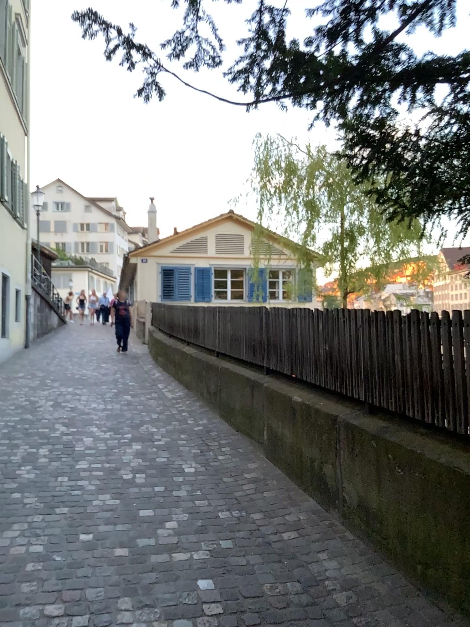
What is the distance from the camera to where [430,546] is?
2467mm

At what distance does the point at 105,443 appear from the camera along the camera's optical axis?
4.85 metres

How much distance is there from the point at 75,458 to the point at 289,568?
2.29 meters

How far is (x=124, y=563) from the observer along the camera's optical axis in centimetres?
278

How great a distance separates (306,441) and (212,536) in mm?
1073

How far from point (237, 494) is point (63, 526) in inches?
47.9

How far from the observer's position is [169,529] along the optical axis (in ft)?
10.5

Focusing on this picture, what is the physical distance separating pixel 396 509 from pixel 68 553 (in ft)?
5.83

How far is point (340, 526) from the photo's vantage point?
10.7 feet

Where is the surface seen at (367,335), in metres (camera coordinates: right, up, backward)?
(0.83, -0.18, -3.27)

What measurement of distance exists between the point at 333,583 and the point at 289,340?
7.00ft

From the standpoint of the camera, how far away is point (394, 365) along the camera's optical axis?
9.77ft

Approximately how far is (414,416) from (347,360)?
770 mm

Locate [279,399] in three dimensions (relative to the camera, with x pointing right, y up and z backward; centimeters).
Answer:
(39, -79, -448)

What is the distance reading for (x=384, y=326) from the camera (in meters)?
3.09

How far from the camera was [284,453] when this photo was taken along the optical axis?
4.29 m

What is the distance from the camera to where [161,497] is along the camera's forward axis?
3.67 metres

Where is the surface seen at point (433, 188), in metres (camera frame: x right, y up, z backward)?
(0.90, 0.53, -2.36)
